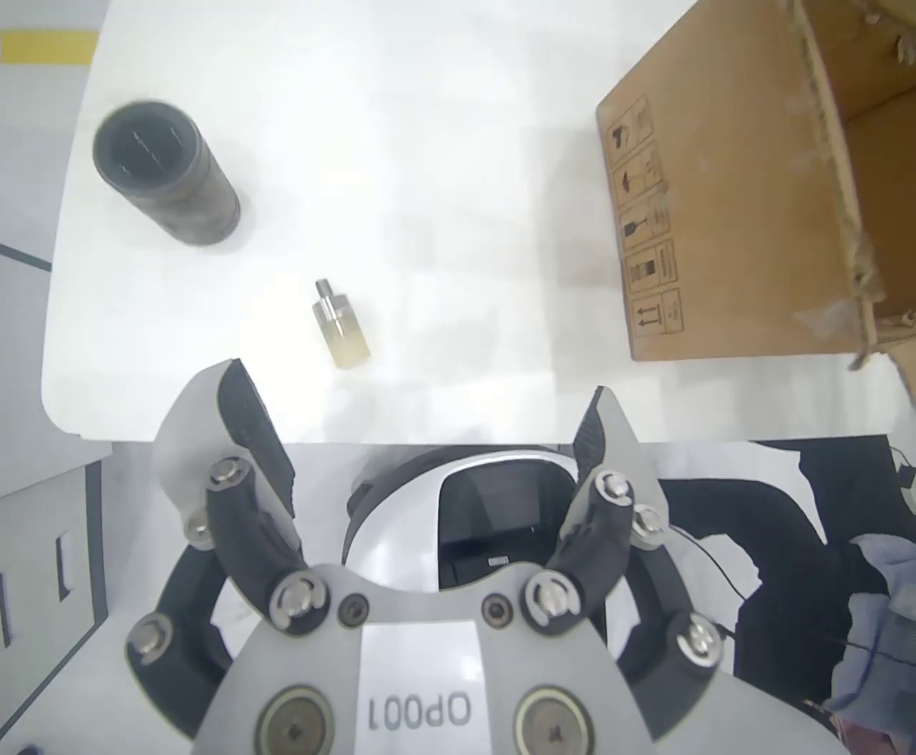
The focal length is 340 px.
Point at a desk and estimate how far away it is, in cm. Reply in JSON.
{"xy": [429, 143], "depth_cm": 26.2}
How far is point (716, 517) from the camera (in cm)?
67.1
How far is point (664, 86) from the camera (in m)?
0.228
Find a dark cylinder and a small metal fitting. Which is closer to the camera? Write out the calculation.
Dark cylinder: pixel (166, 183), depth ≈ 15.6 cm
Small metal fitting: pixel (343, 329), depth ≈ 22.9 cm
Depths: 15.6 < 22.9
Closer: dark cylinder
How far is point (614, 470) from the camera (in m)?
0.092
